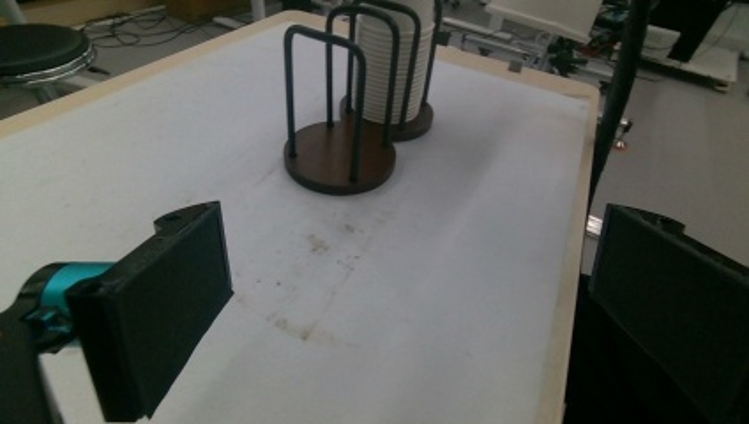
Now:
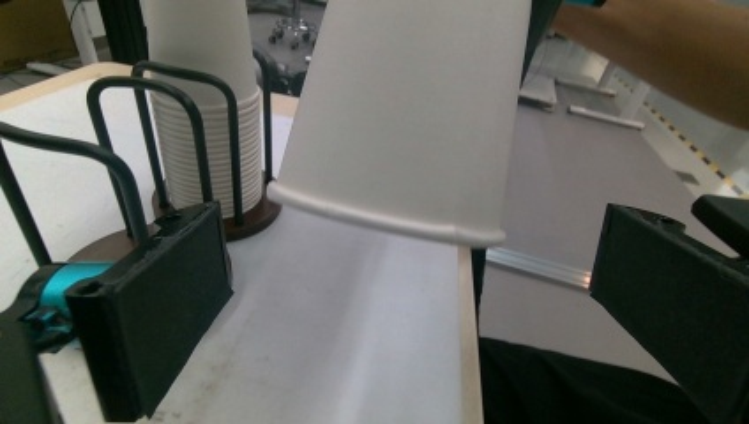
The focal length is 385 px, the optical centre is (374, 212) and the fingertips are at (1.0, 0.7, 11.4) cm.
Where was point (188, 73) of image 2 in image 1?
[391, 5]
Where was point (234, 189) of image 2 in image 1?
[403, 101]
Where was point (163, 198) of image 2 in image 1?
[349, 105]
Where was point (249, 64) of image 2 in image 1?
[430, 1]
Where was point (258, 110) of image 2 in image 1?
[429, 41]
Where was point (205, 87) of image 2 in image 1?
[402, 16]
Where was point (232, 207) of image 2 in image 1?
[398, 116]
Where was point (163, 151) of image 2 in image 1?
[358, 66]
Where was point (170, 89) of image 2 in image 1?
[380, 13]
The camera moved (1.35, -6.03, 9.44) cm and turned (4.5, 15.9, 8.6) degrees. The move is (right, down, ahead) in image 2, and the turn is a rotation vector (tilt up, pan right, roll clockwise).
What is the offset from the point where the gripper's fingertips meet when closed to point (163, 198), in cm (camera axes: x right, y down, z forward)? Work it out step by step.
Match in image 1: (349, 105)
Lens distortion: small
With the camera's turn undone = (349, 105) rotated by (-4.5, -15.9, -8.6) degrees = (224, 145)
Shift in x = 224 - 163 = 61 px
Pixels from centre = 224 - 374 = -150 px
Depth = (focal length * move right - pixels from centre * move ahead) / shift = (385 * 1.35 - (-150) * 9.44) / 61 = (519.75 - (-1416)) / 61 = 1935.75 / 61 = 31.7 cm
Right of the camera ≈ -17.5 cm
Down from the camera ≈ -1.1 cm
From the fingertips = (right, down, depth) - fingertips = (-17.5, -1.1, 31.7) - (1.0, 0.7, 11.4) = (-18.5, -1.8, 20.3) cm
Would the fingertips close on that exact spot? no
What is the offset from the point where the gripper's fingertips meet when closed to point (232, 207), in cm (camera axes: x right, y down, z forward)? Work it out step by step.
Match in image 1: (398, 116)
Lens distortion: small
With the camera's turn undone = (398, 116) rotated by (-4.5, -15.9, -8.6) degrees = (278, 151)
Shift in y = 151 - 207 = -56 px
Pixels from centre = 151 - 212 = -61 px
Depth = (focal length * move down - pixels from centre * move ahead) / shift = (385 * (-6.03) - (-61) * 9.44) / (-56) = (-2321.55 - (-575.84)) / (-56) = -1745.71 / (-56) = 31.2 cm
Right of the camera = (x - centre x) * depth / focal length = (232 - 374) * 31.2 / 385 = -11.5 cm
Down from the camera = (y - centre y) * depth / focal length = (207 - 212) * 31.2 / 385 = -0.4 cm
From the fingertips = (right, down, depth) - fingertips = (-11.5, -0.4, 31.2) - (1.0, 0.7, 11.4) = (-12.5, -1.1, 19.8) cm
Would the fingertips close on that exact spot? no
